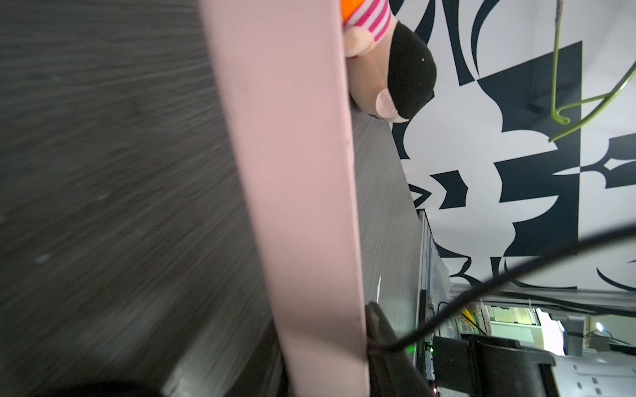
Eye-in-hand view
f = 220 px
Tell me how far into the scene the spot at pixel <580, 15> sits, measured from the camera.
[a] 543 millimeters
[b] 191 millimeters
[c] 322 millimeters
[c] 322 millimeters
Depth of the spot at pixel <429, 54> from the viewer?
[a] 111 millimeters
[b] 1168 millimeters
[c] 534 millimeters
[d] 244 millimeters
[d] 244 millimeters
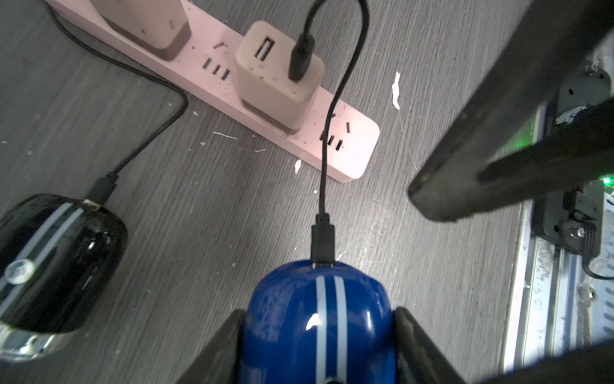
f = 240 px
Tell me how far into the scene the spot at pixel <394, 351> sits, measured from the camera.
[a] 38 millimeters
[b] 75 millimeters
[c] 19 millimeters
[b] 75 millimeters
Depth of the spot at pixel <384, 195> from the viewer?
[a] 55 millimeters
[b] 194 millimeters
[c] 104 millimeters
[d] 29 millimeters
[b] 194 millimeters
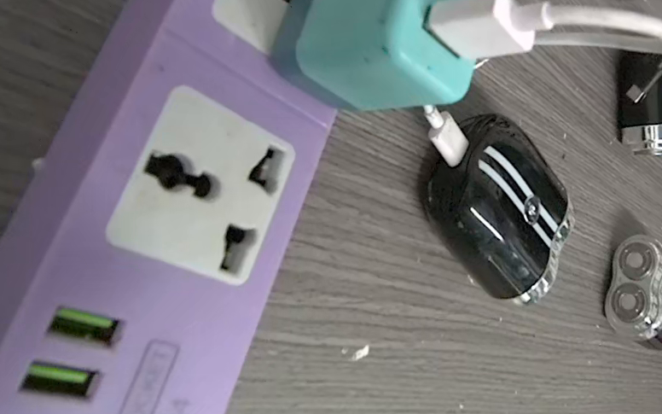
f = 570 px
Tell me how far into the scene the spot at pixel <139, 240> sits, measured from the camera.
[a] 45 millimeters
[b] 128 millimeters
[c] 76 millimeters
[b] 128 millimeters
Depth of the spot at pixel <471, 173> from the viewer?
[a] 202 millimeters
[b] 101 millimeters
[a] 202 millimeters
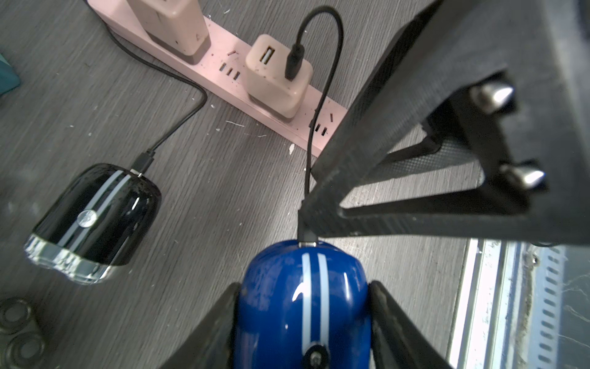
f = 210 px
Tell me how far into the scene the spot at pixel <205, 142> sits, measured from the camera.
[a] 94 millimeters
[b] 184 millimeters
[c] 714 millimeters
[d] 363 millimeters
[b] 184 millimeters
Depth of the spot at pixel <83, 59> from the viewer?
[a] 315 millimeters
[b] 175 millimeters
[b] 175 millimeters
